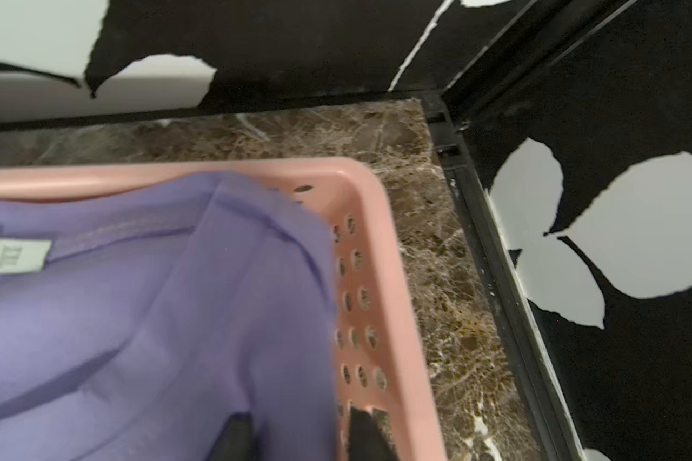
Right or left: which way to slide the gripper toward the lilac shirt seen at (14, 392)? Format: JSON Answer: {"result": "left"}
Checking alignment with the pink basket seen at (381, 379): does the arm go left or right? Format: JSON Answer: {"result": "right"}
Determine the axial distance between the fingertips and the lilac shirt seen at (14, 392). In mm, please. A rough figure will do. Format: JSON Answer: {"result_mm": 17}
